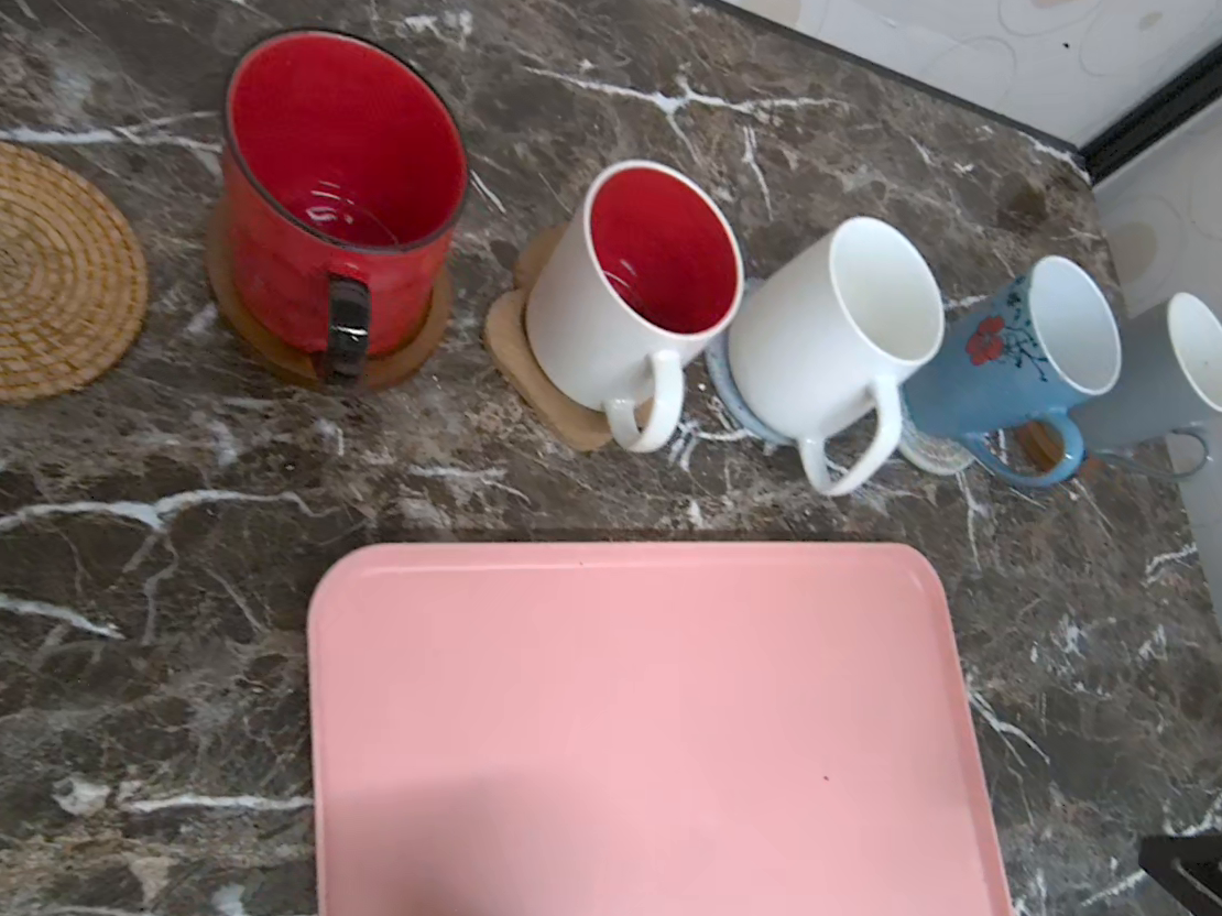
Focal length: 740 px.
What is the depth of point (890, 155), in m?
0.585
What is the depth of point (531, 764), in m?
0.340
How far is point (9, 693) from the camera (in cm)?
26.6
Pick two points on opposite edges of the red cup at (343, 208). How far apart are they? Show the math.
Real size ≈ 12.9 cm
Edges: (336, 382), (350, 36)
Apparent size = √((350 - 336)² + (382 - 36)²) = 346 px
